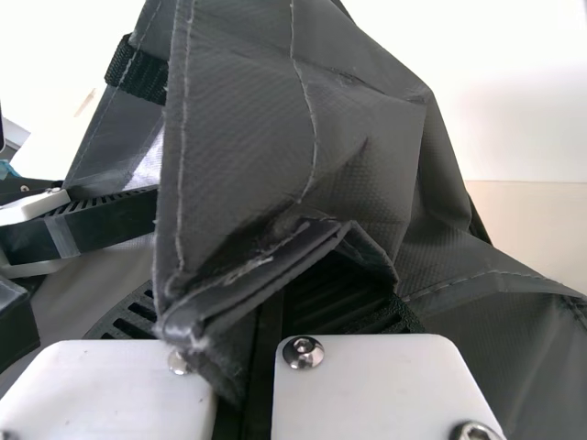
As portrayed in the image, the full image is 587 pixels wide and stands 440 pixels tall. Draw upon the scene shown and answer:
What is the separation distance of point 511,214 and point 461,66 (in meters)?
0.177

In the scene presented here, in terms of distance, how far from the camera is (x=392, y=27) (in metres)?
0.292

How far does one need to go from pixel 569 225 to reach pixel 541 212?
1.12 inches

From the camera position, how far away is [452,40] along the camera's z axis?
277 millimetres

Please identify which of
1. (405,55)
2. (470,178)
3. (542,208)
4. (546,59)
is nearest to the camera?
(546,59)

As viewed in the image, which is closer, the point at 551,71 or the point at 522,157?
the point at 551,71

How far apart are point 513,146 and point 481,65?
0.344 feet

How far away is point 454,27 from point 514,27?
0.039 metres

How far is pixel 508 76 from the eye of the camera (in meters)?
0.282

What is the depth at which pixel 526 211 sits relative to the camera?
37.4 cm

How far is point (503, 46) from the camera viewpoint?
0.860ft

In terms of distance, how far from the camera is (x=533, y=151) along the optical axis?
1.127 ft

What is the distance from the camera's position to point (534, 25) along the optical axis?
239 mm

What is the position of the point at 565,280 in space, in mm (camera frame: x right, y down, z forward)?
(244, 55, 320)

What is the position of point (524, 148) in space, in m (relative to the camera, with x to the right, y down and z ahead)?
(0.223, -0.069, 0.346)

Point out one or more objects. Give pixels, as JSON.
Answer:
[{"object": "bag", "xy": [367, 137]}]

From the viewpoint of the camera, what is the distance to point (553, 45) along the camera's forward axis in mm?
245

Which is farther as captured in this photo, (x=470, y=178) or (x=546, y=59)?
(x=470, y=178)
